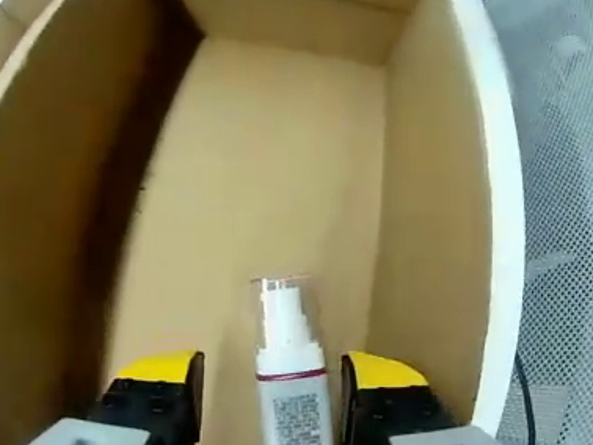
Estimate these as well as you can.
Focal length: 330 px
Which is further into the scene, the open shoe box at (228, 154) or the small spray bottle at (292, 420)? The open shoe box.
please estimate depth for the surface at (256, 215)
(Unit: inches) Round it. 6 in.
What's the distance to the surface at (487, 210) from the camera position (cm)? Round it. 8 cm.
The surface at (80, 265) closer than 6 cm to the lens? No.
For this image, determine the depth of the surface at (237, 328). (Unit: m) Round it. 0.14 m.
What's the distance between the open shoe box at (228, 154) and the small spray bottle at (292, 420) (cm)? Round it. 13 cm.
